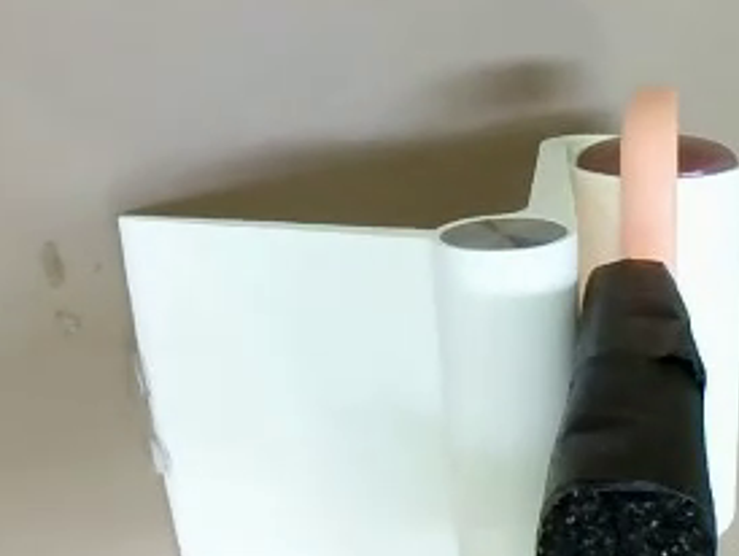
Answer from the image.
Looking through the camera, the surface at [424, 190] is about 25 cm away.
The straight-line distance between the surface at [527, 338] and the surface at [424, 190] is 10 cm.
The distance between the lens and the surface at [333, 198] is 25 cm.
The image puts the surface at [39, 363] at a depth of 23 cm.
